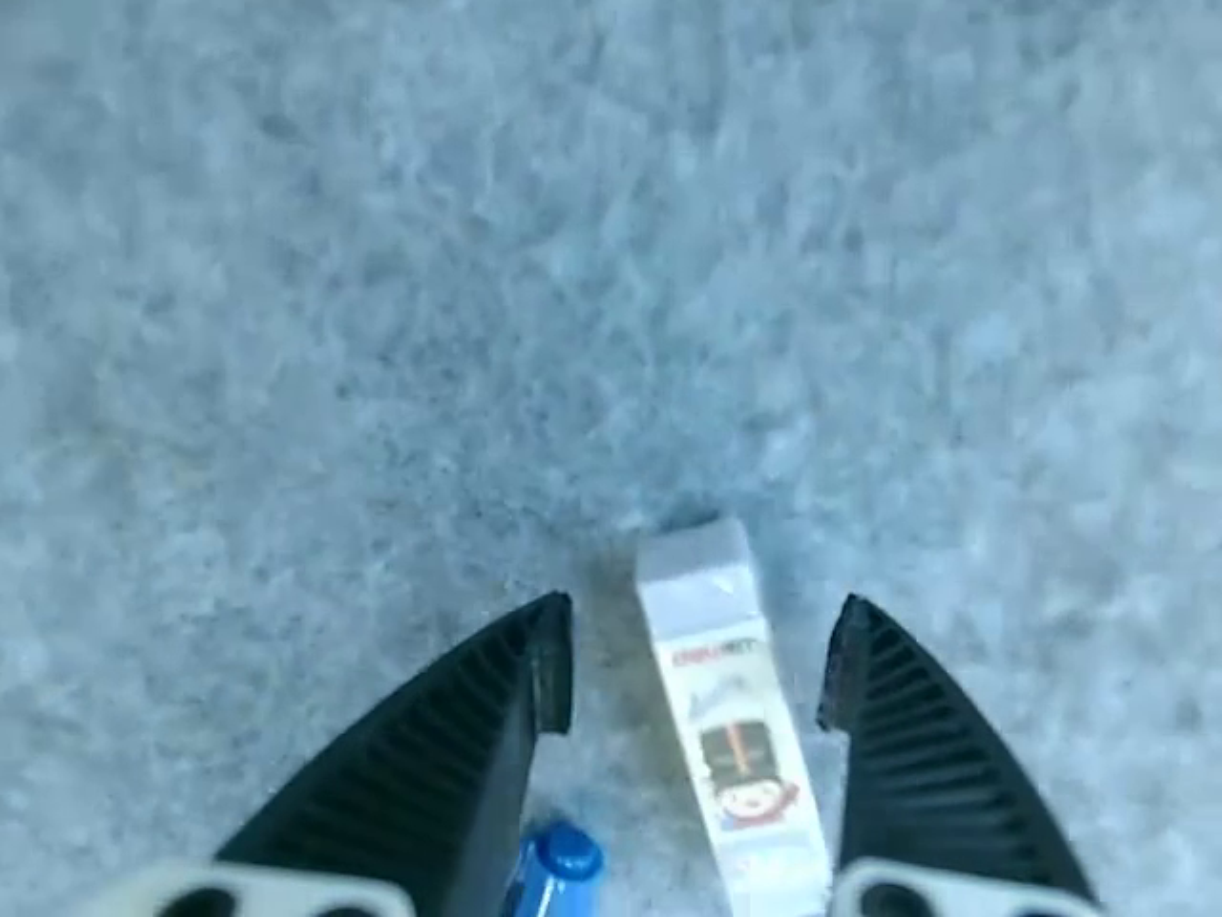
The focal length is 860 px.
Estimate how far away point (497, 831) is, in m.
0.095
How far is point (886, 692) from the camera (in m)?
0.103
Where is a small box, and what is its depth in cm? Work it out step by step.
Position in the image: (697, 591)
Edge pixels: (681, 740), (790, 712)
Span in the image = √((790 - 681)² + (740 - 712)²) = 113 px
Real span ≈ 1.6 cm
Distance from the camera = focal length · real span / span in the image = 860 · 1.6 / 113 = 12.2 cm
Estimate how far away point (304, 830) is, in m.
0.082
